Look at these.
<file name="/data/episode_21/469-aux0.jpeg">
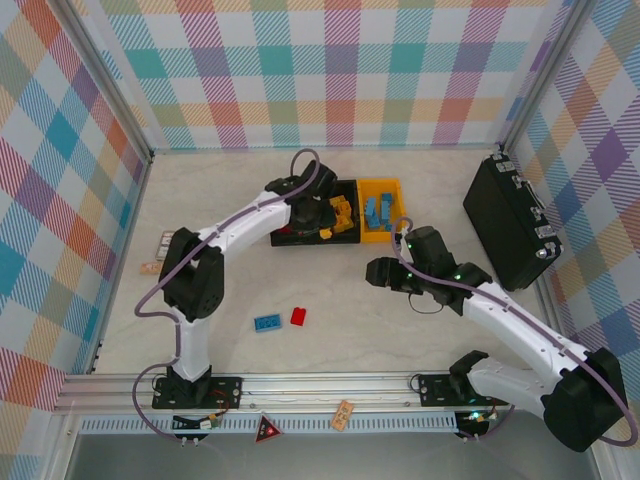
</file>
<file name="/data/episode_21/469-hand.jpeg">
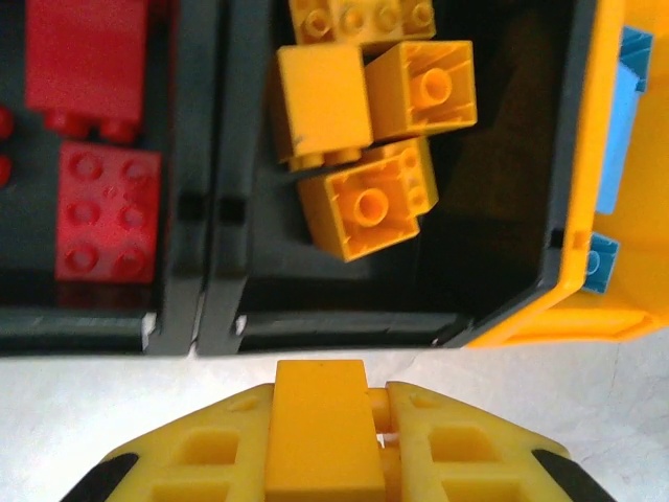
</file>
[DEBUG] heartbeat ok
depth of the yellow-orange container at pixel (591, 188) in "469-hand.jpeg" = 5.7in
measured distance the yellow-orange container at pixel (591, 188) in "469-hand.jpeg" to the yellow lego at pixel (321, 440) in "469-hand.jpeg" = 5.3in
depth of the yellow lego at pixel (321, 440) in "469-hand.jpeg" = 2.5in
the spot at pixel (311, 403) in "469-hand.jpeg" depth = 2.9in
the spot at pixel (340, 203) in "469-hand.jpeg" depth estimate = 6.2in
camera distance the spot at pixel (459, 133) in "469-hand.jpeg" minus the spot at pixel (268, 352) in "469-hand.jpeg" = 1.2in
